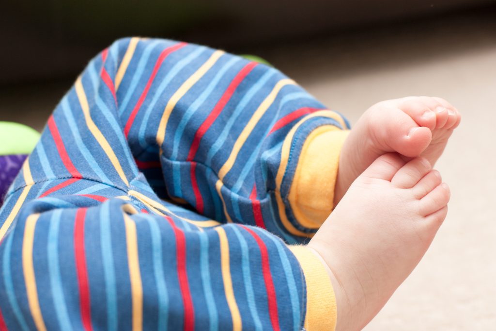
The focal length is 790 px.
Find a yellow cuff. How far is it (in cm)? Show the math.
Location: (316, 176)
Endpoints: (304, 226), (328, 125)
Size in the image = sqrt((328 - 304)^2 + (226 - 125)^2) = 104 px
Real size: about 5.7 cm
Distance from the camera = focal length * real size / size in the image = 790 * 5.7 / 104 = 43.3 cm
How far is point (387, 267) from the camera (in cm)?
38.0
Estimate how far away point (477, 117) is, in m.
0.577
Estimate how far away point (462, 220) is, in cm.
50.1
